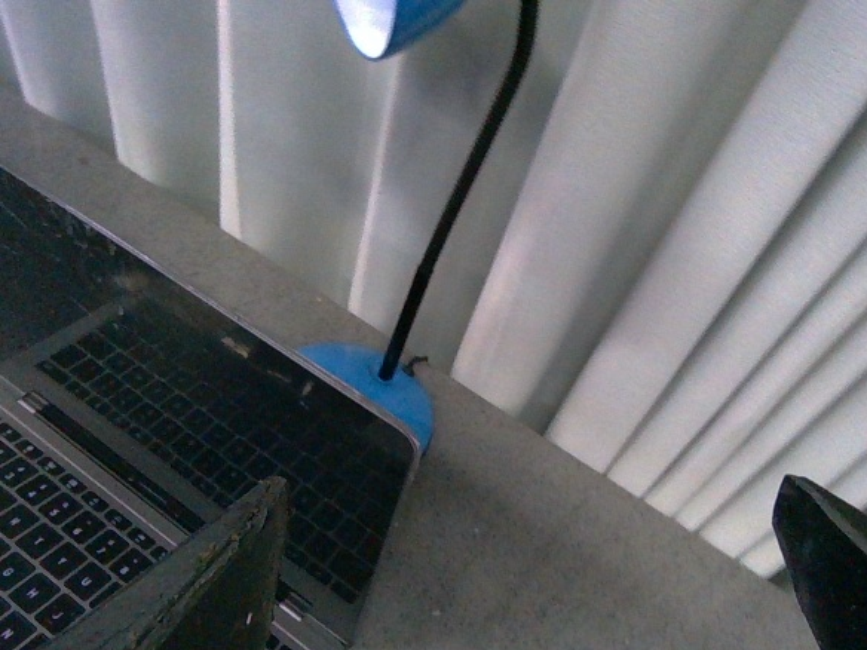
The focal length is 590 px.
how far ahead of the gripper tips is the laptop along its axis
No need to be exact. 22 cm
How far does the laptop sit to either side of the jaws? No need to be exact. left: 22 cm
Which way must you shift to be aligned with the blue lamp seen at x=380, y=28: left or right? left
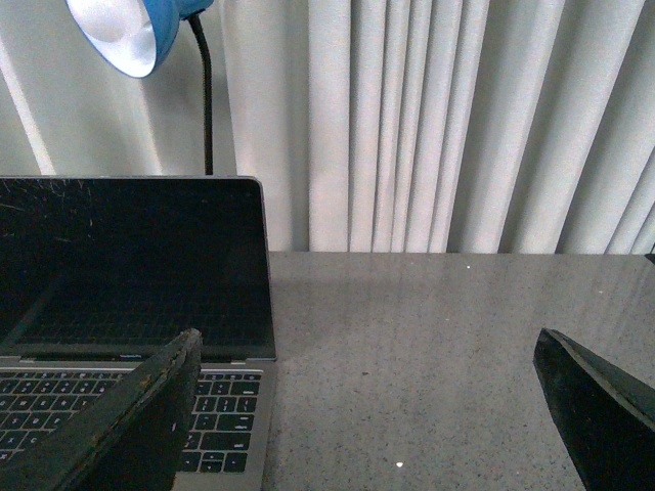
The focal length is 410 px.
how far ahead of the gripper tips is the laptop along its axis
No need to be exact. 23 cm
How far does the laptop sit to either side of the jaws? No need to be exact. left: 20 cm
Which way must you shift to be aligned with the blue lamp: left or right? left
